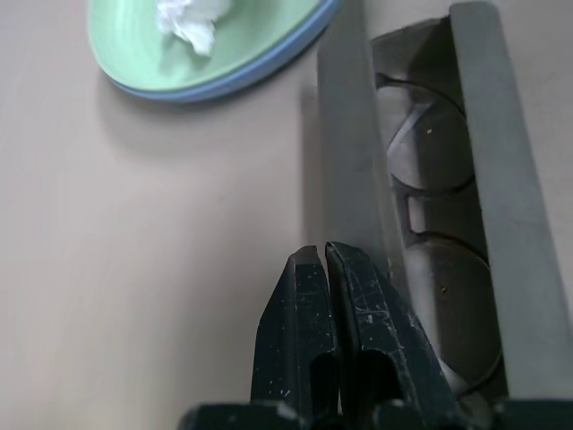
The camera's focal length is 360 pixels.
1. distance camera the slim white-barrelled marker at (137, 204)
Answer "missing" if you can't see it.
missing
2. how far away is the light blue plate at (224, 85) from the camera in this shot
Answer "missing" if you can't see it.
179 mm
